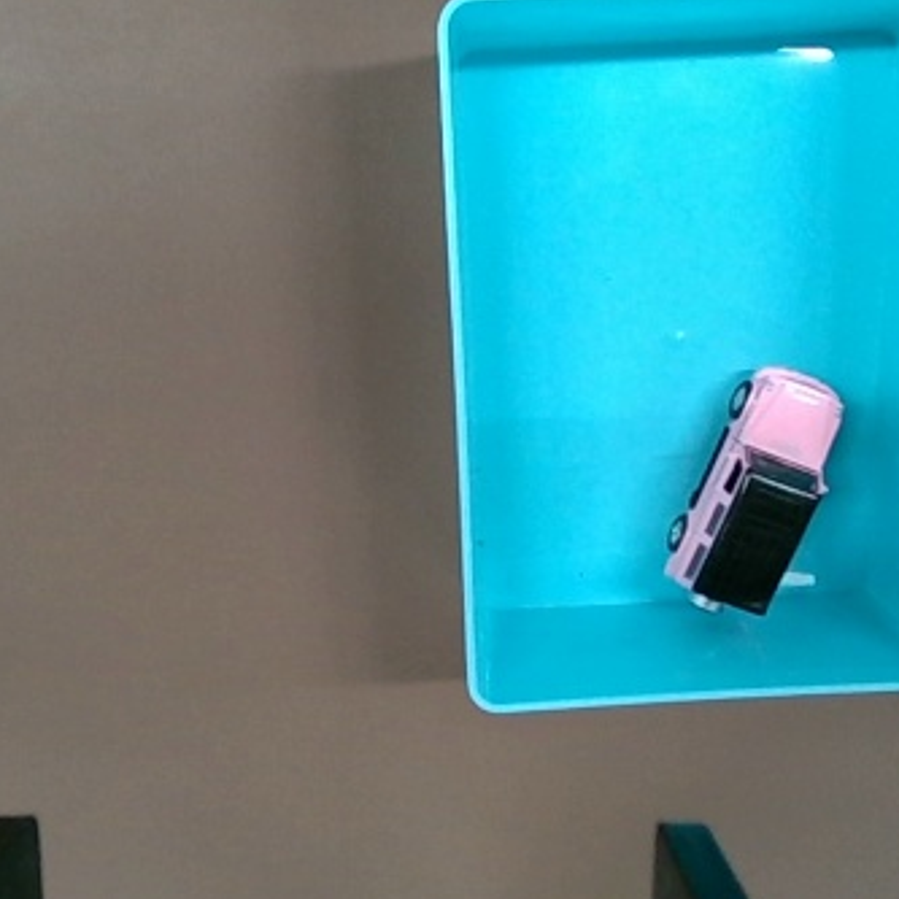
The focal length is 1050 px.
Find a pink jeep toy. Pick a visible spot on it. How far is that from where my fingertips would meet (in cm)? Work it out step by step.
Where the fingertips would meet: at (359, 846), depth ≈ 16.4 cm
Pink jeep toy: at (759, 489), depth ≈ 50.6 cm
Forward = object depth - fingertip depth = 50.6 - 16.4 = 34.2 cm
Right of the fingertips ≈ 17.2 cm
Down from the fingertips ≈ -4.8 cm
Total distance = √(forward² + right² + down²) = √(34.2² + 17.2² + (-4.8)²) = 38.6 cm
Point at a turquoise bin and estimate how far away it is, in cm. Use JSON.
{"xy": [711, 179], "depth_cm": 52.4}
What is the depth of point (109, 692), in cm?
58.5
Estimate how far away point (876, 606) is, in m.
0.557
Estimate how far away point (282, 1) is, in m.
0.502
